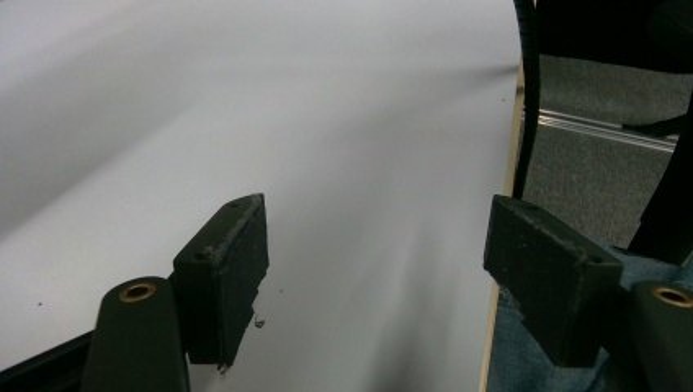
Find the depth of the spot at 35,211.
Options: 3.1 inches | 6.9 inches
6.9 inches
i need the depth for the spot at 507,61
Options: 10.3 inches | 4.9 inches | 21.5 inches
10.3 inches
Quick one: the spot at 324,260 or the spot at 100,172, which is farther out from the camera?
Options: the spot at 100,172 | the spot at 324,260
the spot at 100,172
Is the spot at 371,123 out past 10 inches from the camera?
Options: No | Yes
No
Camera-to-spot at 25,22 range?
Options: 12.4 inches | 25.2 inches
12.4 inches
